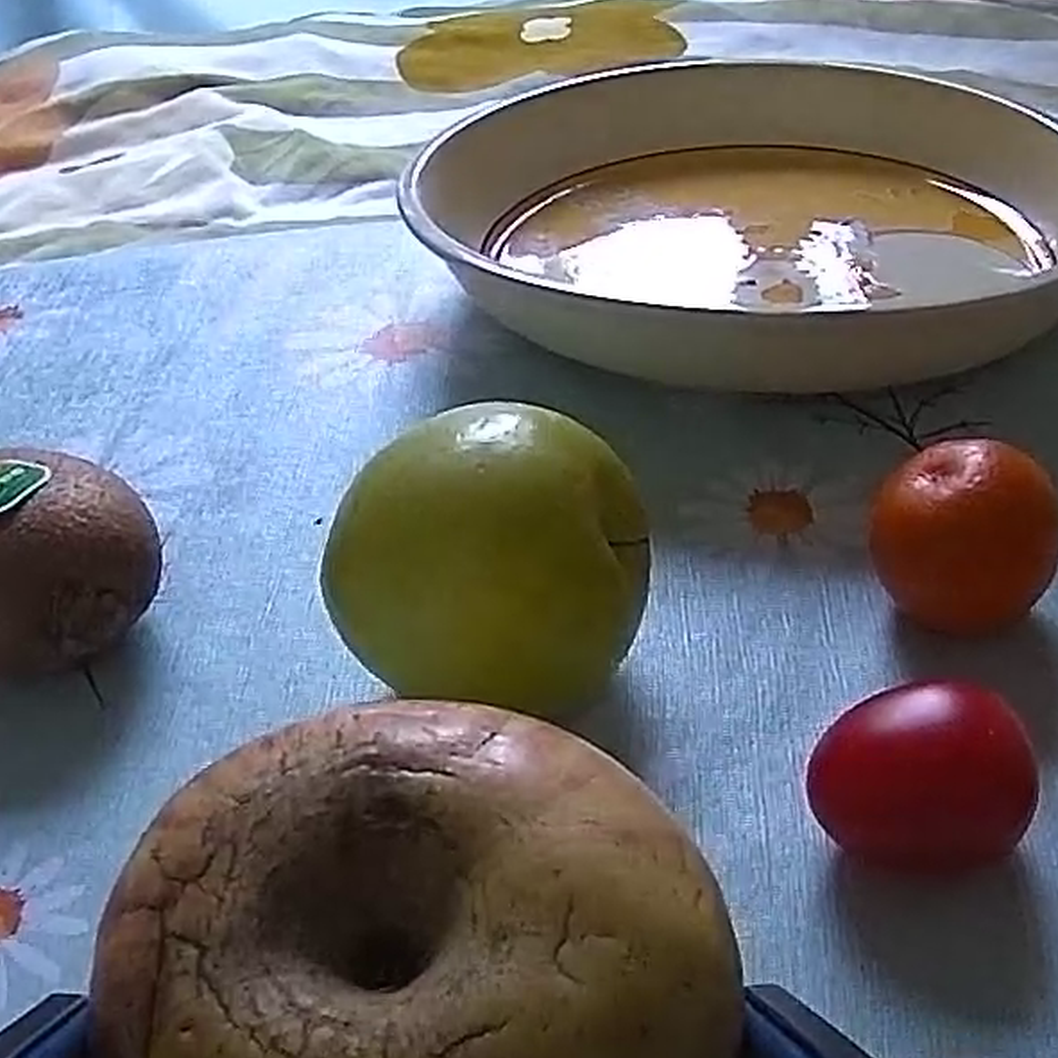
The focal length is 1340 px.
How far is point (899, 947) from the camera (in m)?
0.185
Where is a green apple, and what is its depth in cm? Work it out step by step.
Location: (482, 566)
Endpoints: (329, 529), (646, 578)
Apparent span = sqrt((646 - 329)^2 + (578 - 529)^2) = 321 px
True span ≈ 5.2 cm
Distance = focal length * true span / apparent span = 1340 * 5.2 / 321 = 21.7 cm
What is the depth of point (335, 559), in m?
0.217
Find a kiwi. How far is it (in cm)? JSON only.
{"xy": [34, 582], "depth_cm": 24.2}
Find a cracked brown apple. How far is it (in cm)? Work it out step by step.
Location: (421, 978)
Endpoints: (93, 1008), (738, 1008)
Apparent span = 738 - 93 = 645 px
True span ≈ 6.4 cm
Distance = focal length * true span / apparent span = 1340 * 6.4 / 645 = 13.3 cm
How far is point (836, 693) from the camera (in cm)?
22.6
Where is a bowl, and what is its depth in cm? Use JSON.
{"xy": [729, 228], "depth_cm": 35.8}
